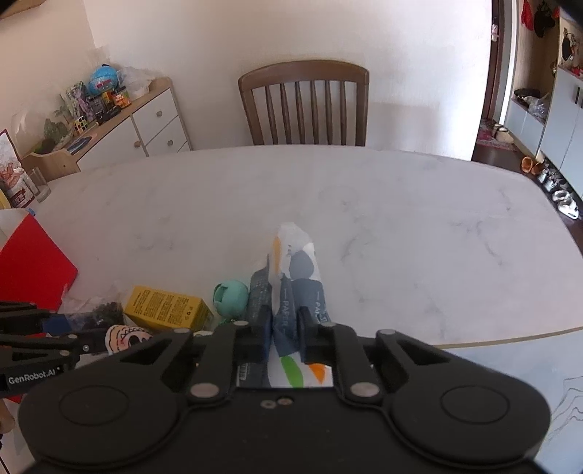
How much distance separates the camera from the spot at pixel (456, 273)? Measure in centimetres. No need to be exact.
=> The distance between the camera and the spot at pixel (456, 273) comes out to 22 cm.
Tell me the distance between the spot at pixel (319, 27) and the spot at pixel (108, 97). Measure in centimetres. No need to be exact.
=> Taking depth into account, the spot at pixel (319, 27) and the spot at pixel (108, 97) are 81 cm apart.
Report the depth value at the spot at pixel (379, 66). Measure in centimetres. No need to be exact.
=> The z-distance from the camera to the spot at pixel (379, 66) is 79 cm.
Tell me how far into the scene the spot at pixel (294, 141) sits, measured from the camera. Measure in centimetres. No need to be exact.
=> The spot at pixel (294, 141) sits 101 cm from the camera.
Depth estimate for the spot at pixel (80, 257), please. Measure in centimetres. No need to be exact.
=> The camera sees the spot at pixel (80, 257) at a depth of 30 cm.
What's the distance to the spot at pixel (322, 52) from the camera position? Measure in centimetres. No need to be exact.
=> From where the picture was taken, the spot at pixel (322, 52) is about 78 cm away.
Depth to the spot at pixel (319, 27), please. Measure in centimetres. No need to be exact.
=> The z-distance from the camera to the spot at pixel (319, 27) is 71 cm.
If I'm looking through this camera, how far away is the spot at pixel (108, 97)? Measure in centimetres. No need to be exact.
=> The spot at pixel (108, 97) sits 73 cm from the camera.
